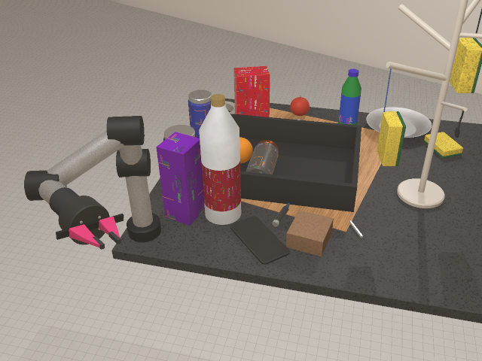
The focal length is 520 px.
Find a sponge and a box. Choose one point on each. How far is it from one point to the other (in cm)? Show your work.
Sponge: pixel (391, 138), depth ≈ 110.8 cm
Box: pixel (309, 232), depth ≈ 114.5 cm
Offset across the image ≈ 26.3 cm
Depth offset = 114.5 − 110.8 = 3.7 cm
Total distance = √(offset across the image² + depth offset²) = √(26.3² + 3.7²) = 26.6 cm
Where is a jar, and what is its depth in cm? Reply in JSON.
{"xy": [199, 108], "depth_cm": 150.7}
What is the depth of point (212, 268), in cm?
112.6
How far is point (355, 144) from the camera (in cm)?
138.1
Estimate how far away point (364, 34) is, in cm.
383.3
